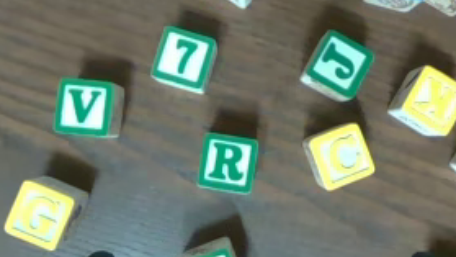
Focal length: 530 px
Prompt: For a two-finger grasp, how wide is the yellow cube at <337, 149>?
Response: Around 3.2cm.

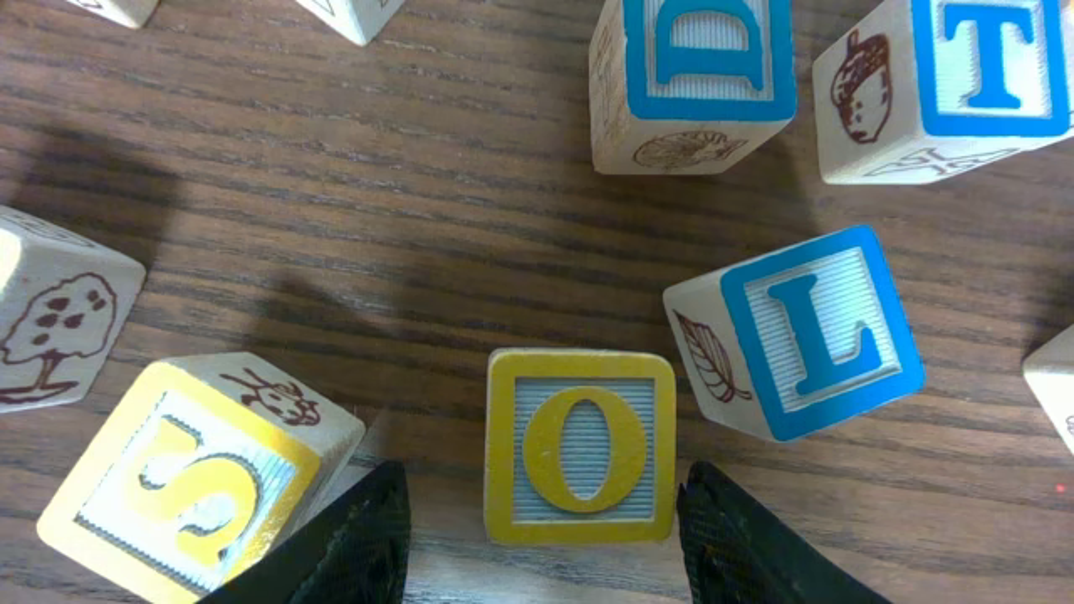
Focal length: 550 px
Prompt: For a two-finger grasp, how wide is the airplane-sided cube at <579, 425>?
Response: Around 2.9cm.

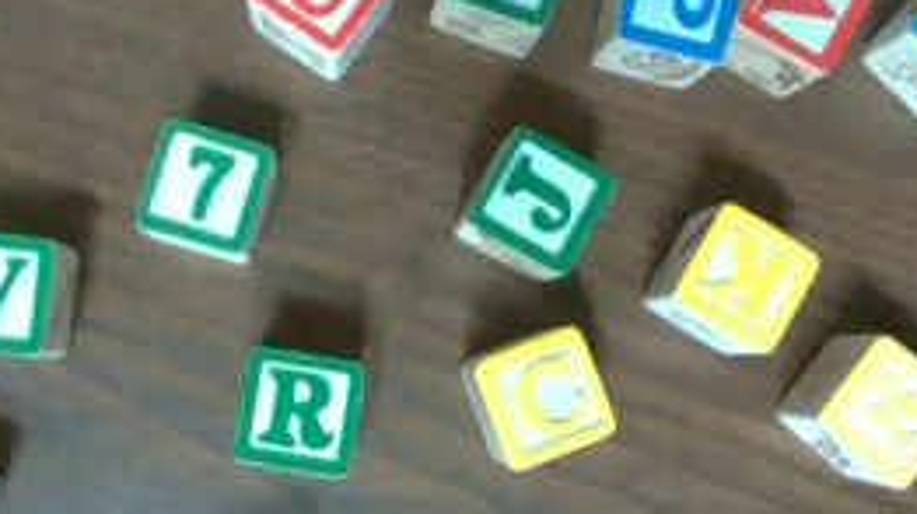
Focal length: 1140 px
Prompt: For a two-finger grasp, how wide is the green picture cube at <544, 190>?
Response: Around 3.1cm.

